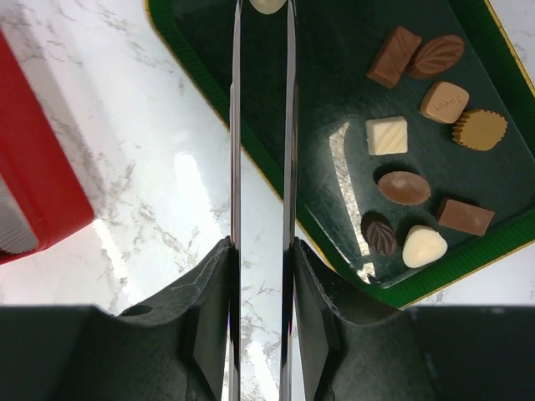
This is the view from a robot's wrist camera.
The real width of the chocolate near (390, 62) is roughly 2.1 cm.
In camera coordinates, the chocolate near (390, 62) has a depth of 22.0 cm.
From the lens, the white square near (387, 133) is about 23.3 cm away.
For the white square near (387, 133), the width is 2.7 cm.
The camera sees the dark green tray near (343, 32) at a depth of 23.3 cm.
